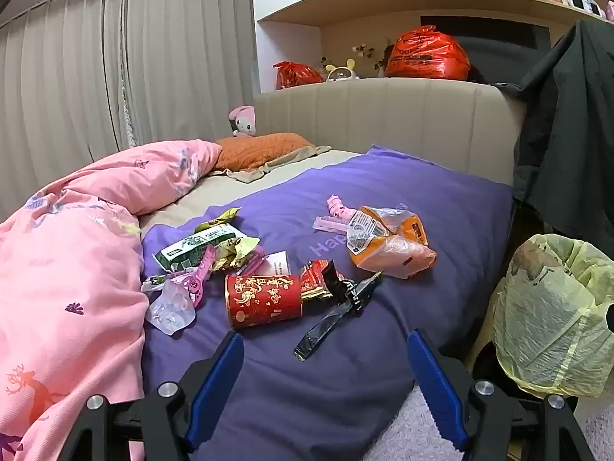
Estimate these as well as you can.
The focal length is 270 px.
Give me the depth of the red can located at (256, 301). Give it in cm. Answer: 29.0 centimetres
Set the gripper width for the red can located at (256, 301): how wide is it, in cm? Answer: 5.5 centimetres
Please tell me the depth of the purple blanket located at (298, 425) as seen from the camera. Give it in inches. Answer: 8.3 inches
